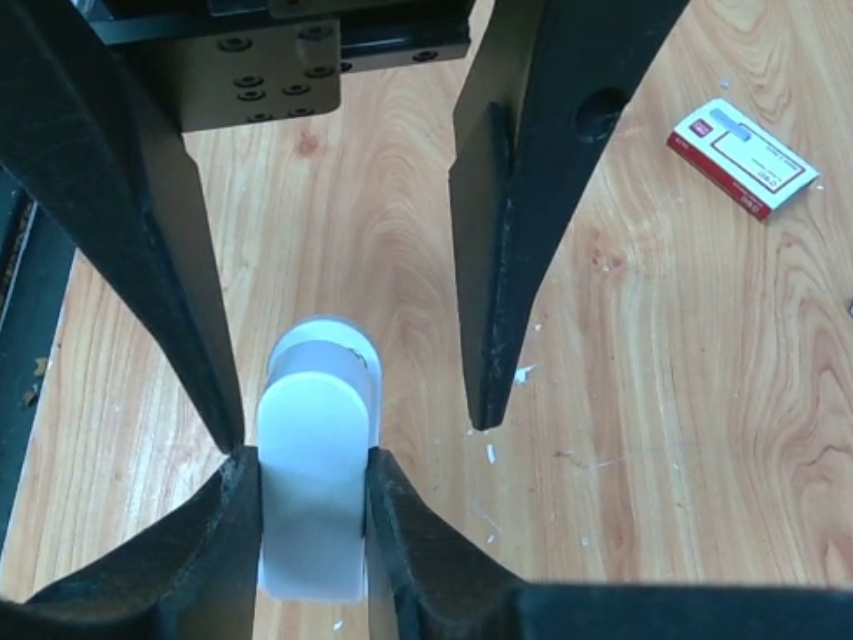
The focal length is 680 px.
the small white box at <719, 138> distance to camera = 36.2 cm
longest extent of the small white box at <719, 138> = 6.8 cm
